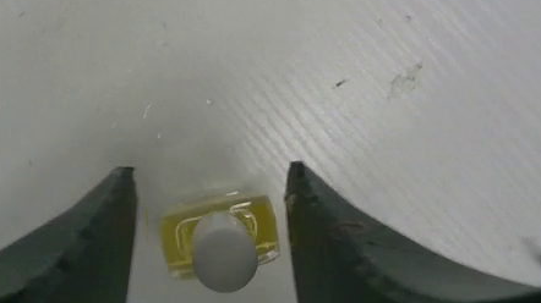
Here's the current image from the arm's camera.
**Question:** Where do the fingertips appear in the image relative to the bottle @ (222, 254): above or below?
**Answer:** Above

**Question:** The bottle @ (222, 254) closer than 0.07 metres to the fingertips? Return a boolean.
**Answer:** True

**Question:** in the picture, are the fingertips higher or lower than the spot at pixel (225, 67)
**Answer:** Lower

